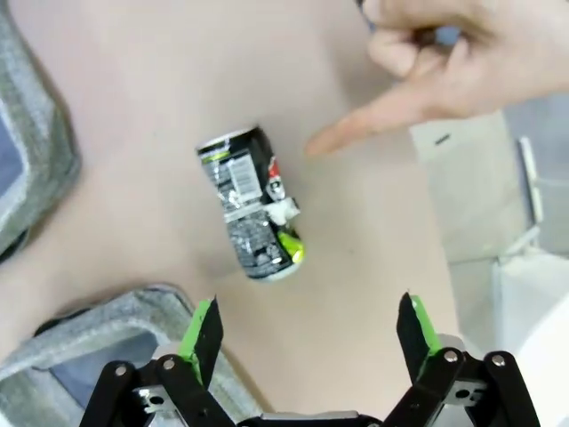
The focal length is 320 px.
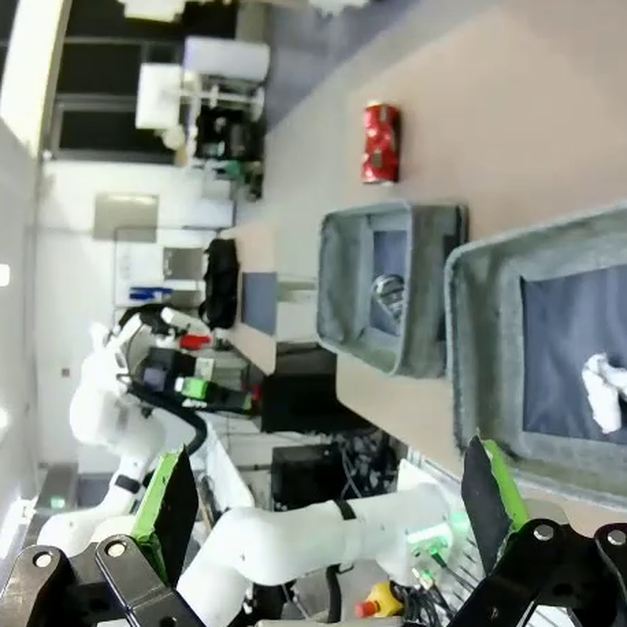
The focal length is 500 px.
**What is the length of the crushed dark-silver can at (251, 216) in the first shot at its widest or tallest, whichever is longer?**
At its longest, the crushed dark-silver can at (251, 216) in the first shot measures roughly 4.2 inches.

